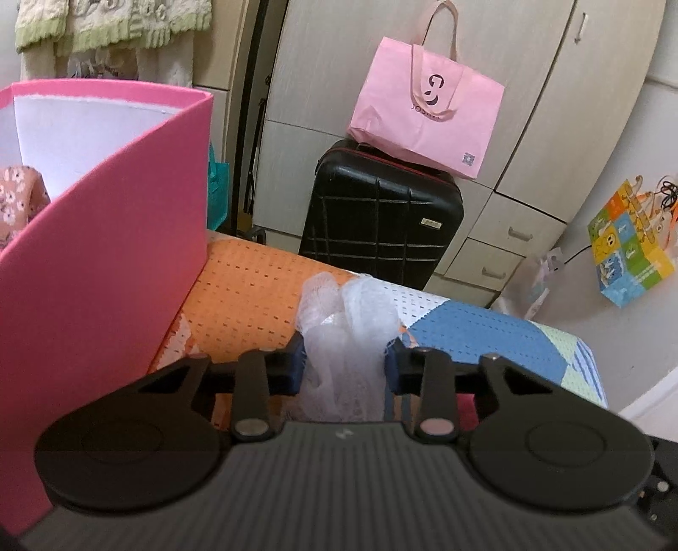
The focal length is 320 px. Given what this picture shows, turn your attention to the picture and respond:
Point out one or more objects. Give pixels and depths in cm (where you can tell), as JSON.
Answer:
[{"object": "patterned mat", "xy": [246, 297], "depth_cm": 18.1}, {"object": "floral cloth", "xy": [19, 199]}, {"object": "colourful bag", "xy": [632, 246]}, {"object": "black suitcase", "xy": [382, 212], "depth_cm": 68.0}, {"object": "pink tote bag", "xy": [428, 110], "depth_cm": 61.7}, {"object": "white mesh bath puff", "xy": [345, 326]}]

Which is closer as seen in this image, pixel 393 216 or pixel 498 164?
pixel 393 216

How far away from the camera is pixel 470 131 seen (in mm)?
621

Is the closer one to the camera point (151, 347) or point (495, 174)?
point (151, 347)

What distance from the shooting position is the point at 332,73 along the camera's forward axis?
687 mm

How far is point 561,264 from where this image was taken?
88.2 cm

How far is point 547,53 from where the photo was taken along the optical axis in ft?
1.809

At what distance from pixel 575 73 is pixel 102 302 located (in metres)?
1.004

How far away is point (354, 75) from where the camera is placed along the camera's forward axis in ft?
2.254

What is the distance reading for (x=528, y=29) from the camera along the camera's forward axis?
525mm

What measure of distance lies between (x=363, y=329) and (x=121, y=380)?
0.348 ft

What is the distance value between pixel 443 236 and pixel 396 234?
107 millimetres

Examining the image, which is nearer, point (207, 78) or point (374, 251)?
point (374, 251)

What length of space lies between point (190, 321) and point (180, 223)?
0.187 feet

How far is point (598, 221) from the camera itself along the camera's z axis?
63.9cm

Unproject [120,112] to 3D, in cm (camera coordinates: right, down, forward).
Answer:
(-11.8, -8.0, 12.4)

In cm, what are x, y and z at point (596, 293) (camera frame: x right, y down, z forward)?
(72.7, 9.1, 68.6)

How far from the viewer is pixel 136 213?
9.2cm
